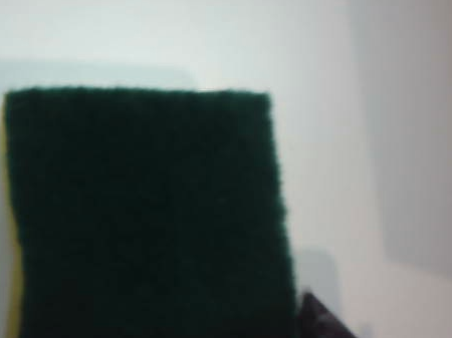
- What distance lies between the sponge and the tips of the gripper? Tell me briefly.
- The gap between the jaw tips and the sponge is about 1.0 in.
